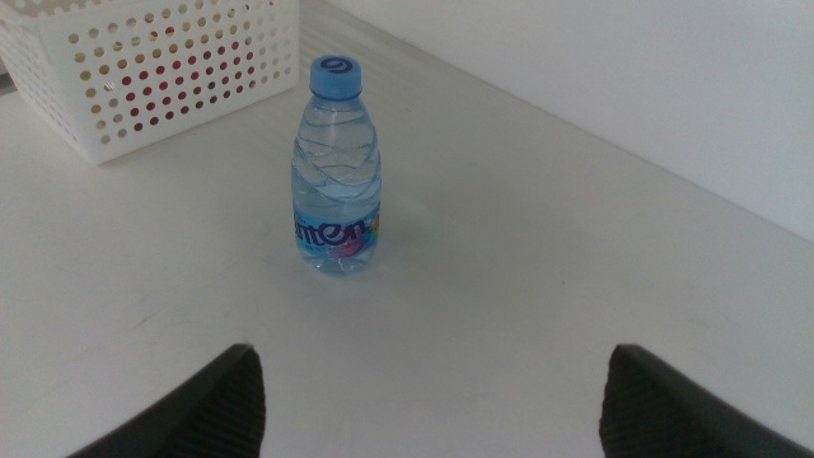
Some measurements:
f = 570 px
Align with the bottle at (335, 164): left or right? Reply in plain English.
Hmm, left.
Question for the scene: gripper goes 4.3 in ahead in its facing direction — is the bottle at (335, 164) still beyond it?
Yes.
